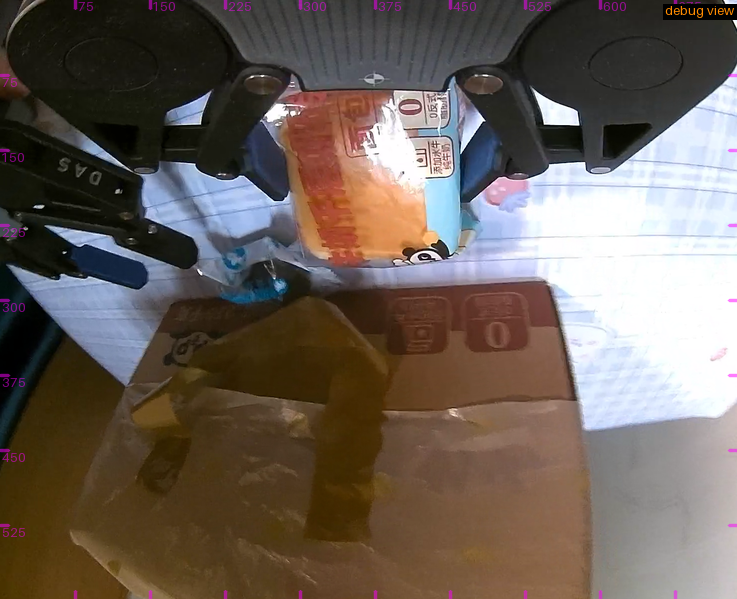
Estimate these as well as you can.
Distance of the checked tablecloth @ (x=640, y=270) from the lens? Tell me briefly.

About 207 mm from the camera.

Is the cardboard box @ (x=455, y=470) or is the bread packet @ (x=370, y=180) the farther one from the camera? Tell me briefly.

That would be the cardboard box.

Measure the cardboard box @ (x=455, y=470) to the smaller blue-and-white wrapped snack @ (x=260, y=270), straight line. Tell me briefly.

About 150 mm apart.

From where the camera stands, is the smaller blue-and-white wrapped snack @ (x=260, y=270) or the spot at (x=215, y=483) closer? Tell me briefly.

The spot at (x=215, y=483), I think.

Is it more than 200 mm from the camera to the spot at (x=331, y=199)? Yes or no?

No

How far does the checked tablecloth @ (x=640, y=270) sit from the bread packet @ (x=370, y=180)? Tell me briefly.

The distance is about 214 mm.

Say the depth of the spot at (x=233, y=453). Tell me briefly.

159 mm or so.

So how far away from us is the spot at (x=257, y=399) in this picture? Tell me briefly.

I'd estimate 186 mm.

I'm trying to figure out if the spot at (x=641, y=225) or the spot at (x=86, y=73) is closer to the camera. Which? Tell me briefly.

Should be the spot at (x=86, y=73).

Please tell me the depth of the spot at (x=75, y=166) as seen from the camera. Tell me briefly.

Close to 101 mm.

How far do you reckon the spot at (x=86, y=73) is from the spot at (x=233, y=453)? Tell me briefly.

The distance is about 165 mm.

